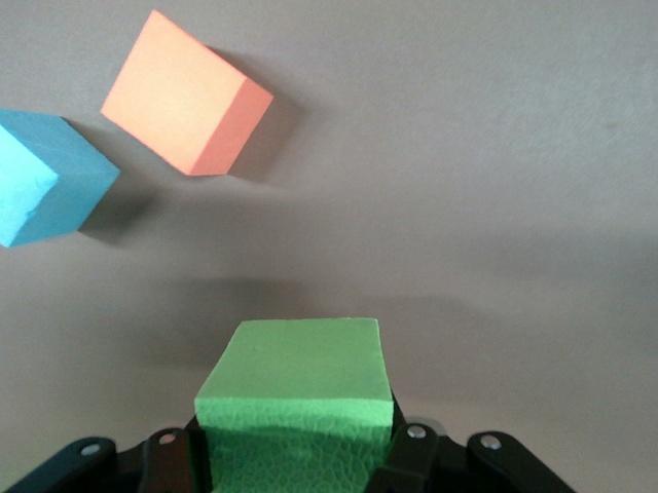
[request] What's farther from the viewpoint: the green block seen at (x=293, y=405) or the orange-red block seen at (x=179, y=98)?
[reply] orange-red block
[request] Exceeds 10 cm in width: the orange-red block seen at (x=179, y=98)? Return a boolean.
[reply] false
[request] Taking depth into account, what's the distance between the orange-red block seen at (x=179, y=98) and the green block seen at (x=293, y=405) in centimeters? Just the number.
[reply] 16.8
